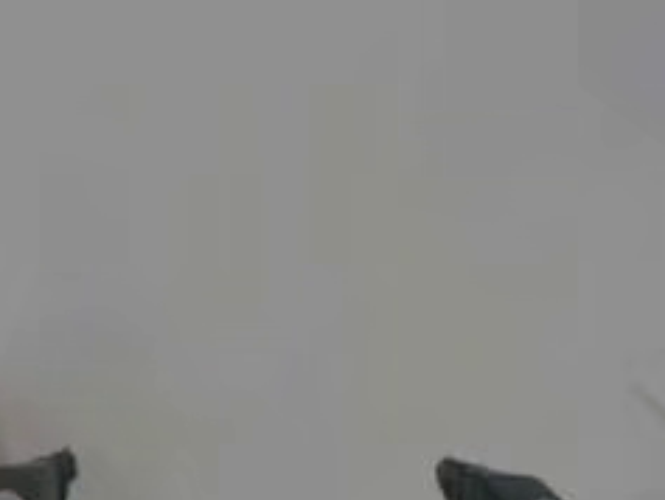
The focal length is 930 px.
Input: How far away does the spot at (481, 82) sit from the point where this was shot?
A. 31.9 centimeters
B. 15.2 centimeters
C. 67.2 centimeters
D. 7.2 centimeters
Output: C
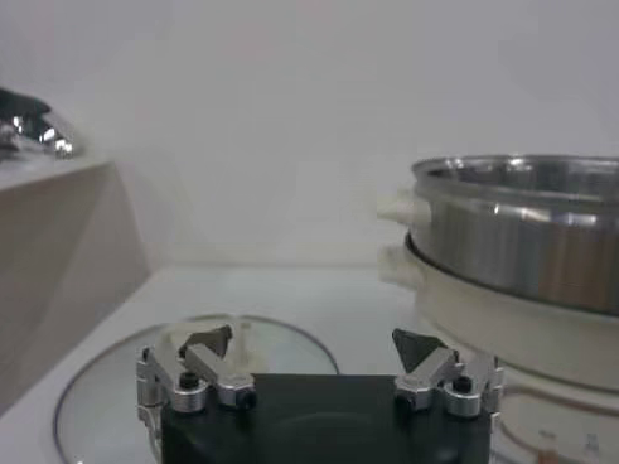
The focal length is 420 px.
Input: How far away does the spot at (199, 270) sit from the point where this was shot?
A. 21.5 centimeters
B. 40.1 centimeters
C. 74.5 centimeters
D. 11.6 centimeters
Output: C
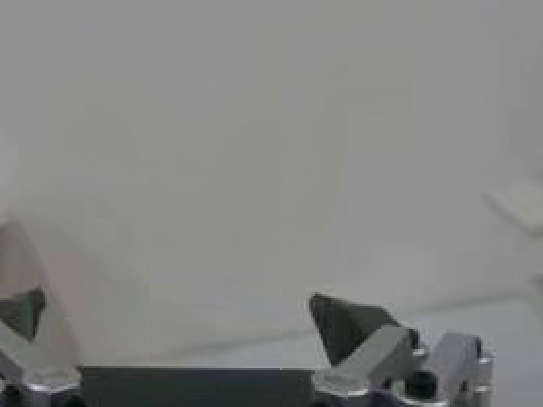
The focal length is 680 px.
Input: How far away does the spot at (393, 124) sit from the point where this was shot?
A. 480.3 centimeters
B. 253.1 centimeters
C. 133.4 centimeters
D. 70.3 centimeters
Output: D
